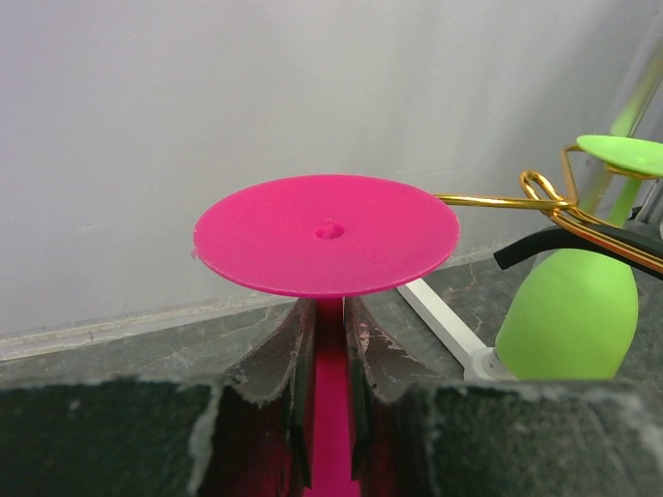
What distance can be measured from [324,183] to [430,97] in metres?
0.341

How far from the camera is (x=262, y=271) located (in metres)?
0.095

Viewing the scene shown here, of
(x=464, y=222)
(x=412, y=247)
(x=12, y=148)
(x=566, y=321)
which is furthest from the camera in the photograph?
(x=464, y=222)

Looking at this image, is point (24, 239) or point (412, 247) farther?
point (24, 239)

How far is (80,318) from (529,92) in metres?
0.581

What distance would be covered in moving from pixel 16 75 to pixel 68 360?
28.1cm

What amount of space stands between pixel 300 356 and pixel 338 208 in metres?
0.053

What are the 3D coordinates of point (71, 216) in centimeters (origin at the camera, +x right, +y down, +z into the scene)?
(-25.2, -2.9, 38.0)

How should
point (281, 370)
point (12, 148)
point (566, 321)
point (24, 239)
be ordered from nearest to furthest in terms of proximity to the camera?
1. point (281, 370)
2. point (566, 321)
3. point (12, 148)
4. point (24, 239)

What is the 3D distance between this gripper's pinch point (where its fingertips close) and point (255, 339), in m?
0.338

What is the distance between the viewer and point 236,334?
46.6 centimetres

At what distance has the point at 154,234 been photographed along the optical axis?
0.416 meters

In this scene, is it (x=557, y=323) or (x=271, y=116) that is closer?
(x=557, y=323)

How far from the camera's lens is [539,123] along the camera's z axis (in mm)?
515

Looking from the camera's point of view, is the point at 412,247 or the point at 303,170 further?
the point at 303,170

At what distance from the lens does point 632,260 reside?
15.1 centimetres

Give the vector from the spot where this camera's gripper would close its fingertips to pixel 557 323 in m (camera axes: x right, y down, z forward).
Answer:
(0.148, 0.031, 0.116)

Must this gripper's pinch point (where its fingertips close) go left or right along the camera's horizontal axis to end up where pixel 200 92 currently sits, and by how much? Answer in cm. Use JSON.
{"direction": "left", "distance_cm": 11.9}

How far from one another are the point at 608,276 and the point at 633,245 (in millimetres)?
117

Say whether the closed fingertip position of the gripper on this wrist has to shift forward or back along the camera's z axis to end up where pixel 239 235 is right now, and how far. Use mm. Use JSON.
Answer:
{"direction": "back", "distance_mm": 39}

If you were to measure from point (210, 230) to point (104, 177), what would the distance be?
1.050 feet

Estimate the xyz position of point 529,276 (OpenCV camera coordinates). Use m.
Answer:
(0.141, 0.021, 0.295)

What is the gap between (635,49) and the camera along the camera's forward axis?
515 millimetres

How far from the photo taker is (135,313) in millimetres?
460

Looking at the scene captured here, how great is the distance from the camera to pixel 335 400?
0.120 m

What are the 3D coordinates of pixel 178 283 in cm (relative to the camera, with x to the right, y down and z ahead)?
(-18.1, 4.0, 45.8)

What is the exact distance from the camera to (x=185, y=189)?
1.315ft
